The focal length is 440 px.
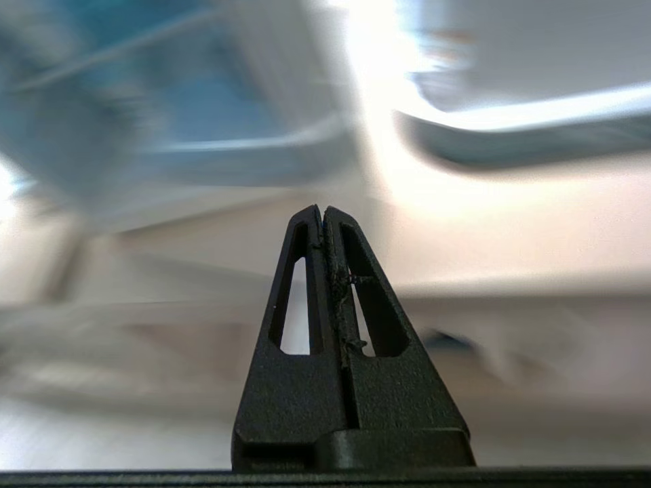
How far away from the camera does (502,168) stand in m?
0.450

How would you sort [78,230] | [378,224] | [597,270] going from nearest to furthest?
1. [597,270]
2. [378,224]
3. [78,230]

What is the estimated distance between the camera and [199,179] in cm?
53.6

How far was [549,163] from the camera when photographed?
0.433 m

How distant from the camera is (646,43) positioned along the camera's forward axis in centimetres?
47.6

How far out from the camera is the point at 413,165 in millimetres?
492

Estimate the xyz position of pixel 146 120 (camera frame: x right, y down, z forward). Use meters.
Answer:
(-0.236, -0.162, 0.561)

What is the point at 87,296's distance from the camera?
563mm

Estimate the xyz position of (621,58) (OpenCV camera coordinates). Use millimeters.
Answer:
(300, -189, 478)

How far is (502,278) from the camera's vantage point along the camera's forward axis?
0.398 m

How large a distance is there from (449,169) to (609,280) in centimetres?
17.7

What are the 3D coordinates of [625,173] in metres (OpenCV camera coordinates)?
(0.262, -0.062, 0.412)

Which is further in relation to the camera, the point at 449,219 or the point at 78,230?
the point at 78,230

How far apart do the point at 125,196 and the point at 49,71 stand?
6.70 inches

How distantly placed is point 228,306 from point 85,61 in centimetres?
32.2

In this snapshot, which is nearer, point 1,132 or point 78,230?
point 1,132

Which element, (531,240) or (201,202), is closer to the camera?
(531,240)

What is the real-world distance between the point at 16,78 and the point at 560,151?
55.5 cm

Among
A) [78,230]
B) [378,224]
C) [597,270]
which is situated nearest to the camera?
[597,270]

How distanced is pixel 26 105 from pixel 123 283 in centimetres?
23.5

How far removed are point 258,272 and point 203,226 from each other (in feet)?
0.385

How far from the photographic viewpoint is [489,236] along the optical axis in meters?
0.423

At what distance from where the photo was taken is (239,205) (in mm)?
523
